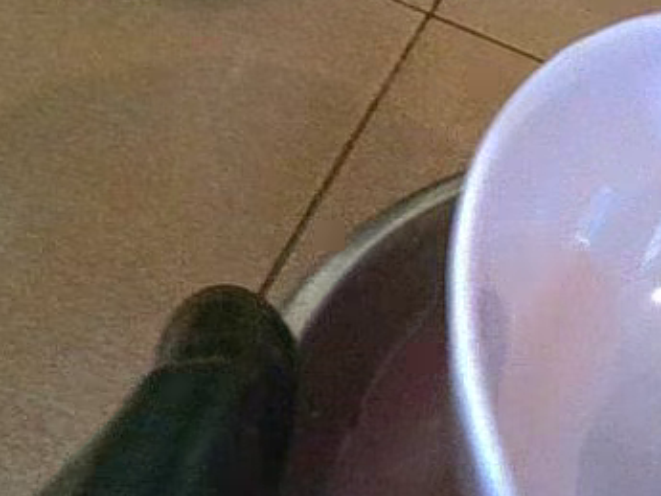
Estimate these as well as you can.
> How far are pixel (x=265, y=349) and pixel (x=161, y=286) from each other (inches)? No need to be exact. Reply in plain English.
~3 inches
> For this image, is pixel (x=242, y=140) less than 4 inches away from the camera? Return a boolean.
False
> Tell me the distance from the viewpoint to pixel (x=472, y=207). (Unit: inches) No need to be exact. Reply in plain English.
4 inches, roughly.
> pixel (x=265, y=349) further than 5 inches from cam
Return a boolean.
False
